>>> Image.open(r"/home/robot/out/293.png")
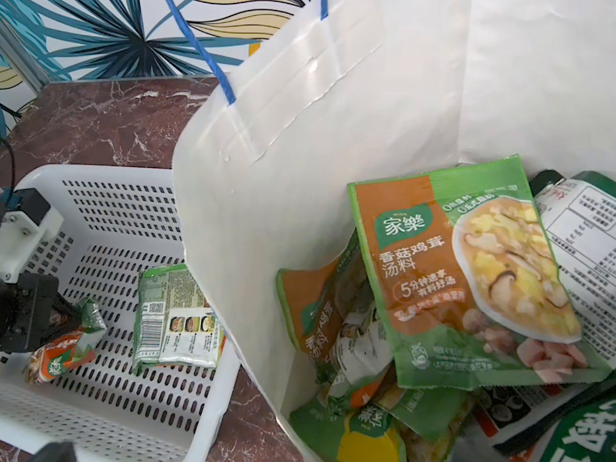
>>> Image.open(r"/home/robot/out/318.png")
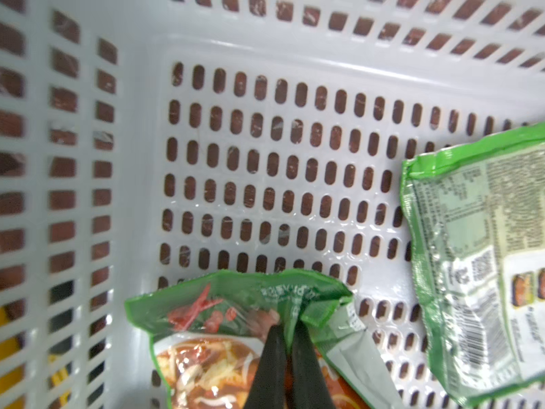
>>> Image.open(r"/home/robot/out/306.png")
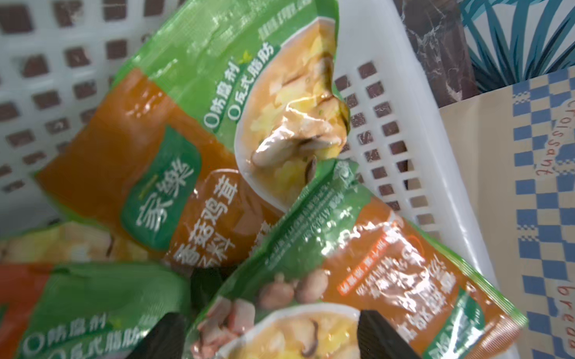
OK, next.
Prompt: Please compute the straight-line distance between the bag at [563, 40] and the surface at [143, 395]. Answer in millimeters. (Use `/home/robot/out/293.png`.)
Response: Roughly 448mm.

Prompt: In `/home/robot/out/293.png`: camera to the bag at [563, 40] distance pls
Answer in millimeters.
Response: About 266mm.

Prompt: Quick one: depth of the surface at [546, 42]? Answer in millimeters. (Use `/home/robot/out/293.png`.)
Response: Around 273mm.

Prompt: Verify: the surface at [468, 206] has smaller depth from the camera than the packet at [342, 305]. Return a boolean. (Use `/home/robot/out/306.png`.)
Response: False

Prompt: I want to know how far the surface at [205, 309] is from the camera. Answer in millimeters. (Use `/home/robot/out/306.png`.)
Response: It's about 115mm away.

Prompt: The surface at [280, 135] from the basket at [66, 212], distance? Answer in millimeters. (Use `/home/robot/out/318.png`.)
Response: Somewhere around 88mm.

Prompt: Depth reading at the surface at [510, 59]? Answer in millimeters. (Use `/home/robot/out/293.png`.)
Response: The surface at [510, 59] sits about 295mm away.

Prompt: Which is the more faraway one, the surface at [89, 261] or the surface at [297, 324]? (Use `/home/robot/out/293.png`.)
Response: I think the surface at [89, 261].

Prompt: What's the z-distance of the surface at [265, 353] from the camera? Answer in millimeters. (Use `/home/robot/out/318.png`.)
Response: Around 76mm.

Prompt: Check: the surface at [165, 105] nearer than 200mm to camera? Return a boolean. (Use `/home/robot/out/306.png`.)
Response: True

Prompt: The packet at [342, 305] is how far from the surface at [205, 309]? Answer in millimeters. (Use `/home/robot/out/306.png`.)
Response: approx 62mm

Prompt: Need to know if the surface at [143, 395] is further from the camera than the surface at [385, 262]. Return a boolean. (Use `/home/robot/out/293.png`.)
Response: True

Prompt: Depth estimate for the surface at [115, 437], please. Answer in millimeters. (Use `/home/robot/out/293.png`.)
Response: Depth: 342mm.

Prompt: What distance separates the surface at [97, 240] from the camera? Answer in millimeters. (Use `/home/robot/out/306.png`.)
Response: 106mm, roughly.

